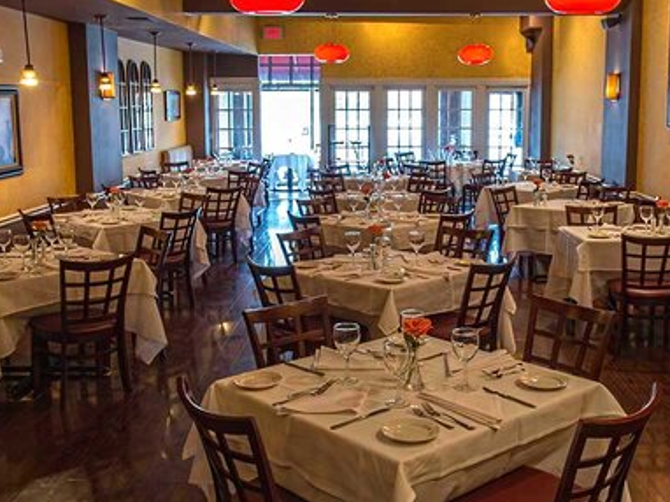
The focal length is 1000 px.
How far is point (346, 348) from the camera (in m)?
4.04
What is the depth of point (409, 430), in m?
3.45
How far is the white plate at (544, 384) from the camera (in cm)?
399.9
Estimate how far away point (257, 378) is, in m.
4.00
